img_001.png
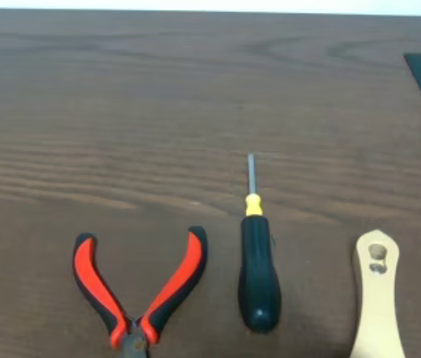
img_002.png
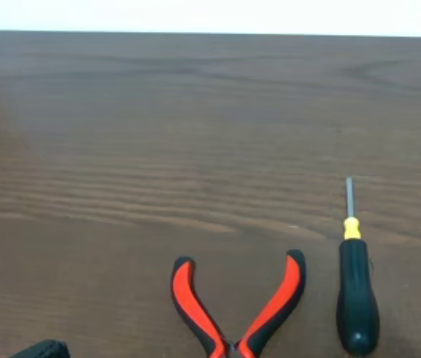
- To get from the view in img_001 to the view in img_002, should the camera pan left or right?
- Left
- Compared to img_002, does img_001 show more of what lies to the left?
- No
